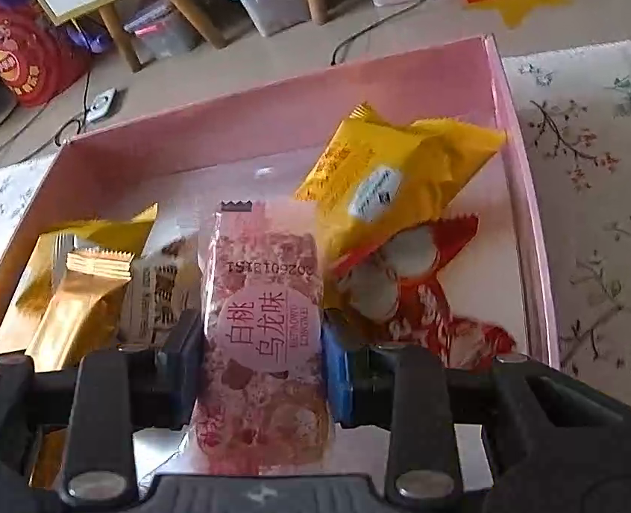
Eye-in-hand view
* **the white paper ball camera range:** white paper ball not visible
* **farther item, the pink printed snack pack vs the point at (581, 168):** the point at (581, 168)
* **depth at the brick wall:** no brick wall visible
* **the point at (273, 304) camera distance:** 13.2 centimetres
